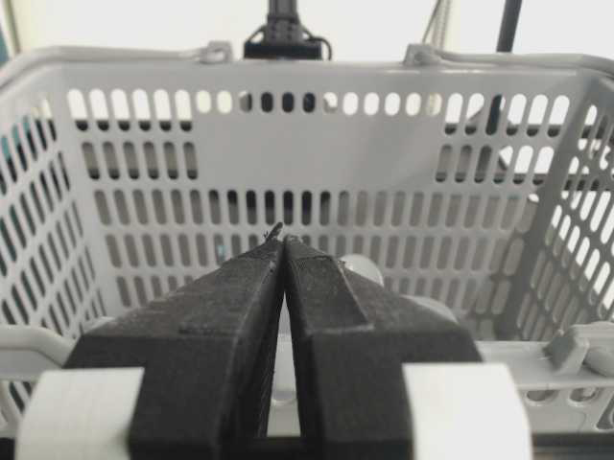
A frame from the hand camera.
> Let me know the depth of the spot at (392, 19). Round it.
roughly 111 centimeters
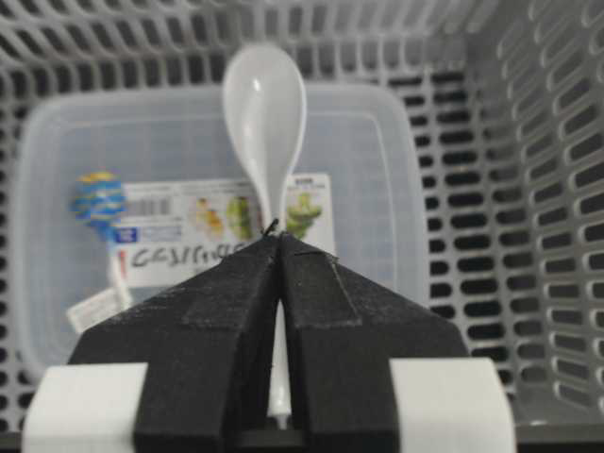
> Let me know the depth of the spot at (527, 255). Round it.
roughly 38 centimeters
